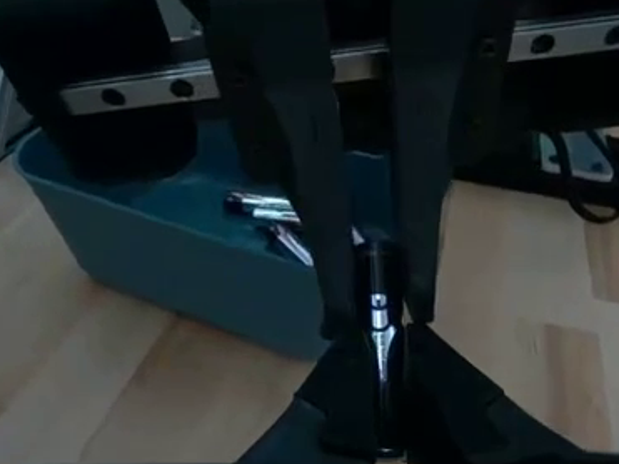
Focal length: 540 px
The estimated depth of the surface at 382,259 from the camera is 11 centimeters.
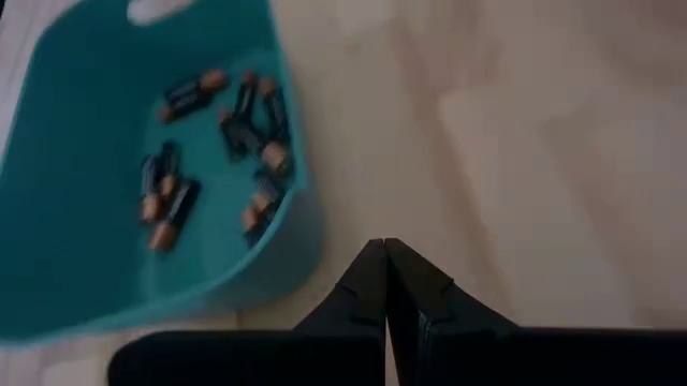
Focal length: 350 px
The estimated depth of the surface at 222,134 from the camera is 24 centimeters.
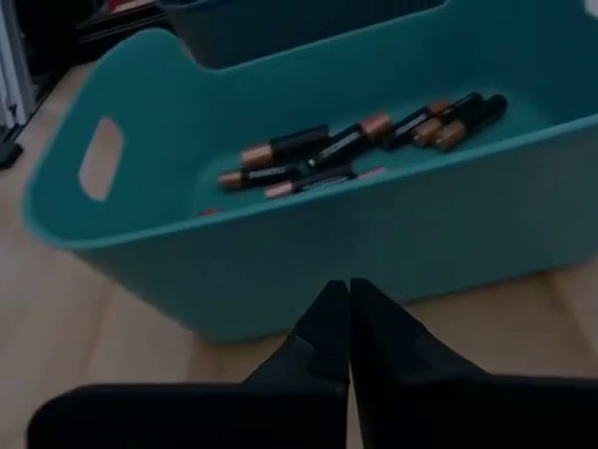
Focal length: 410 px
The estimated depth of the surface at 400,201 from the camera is 10 centimeters.
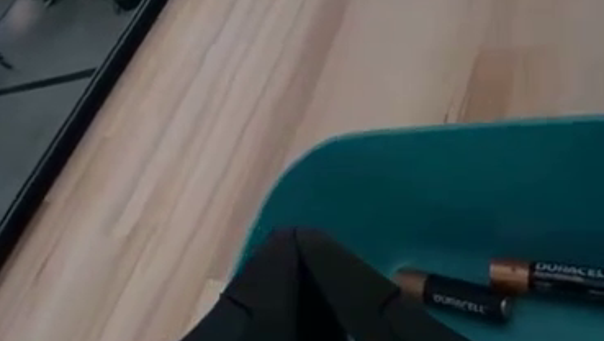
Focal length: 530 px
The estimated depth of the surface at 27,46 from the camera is 364 centimeters.
